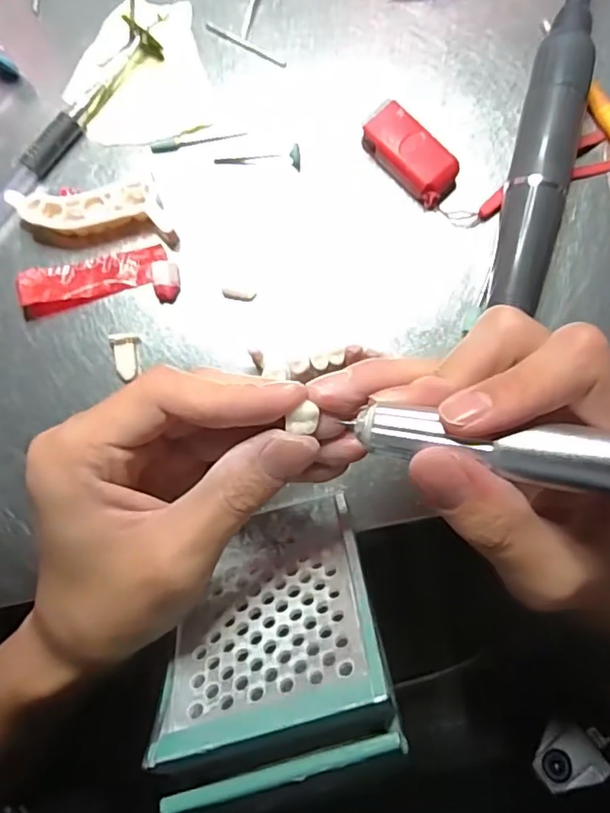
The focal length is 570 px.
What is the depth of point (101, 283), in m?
0.246
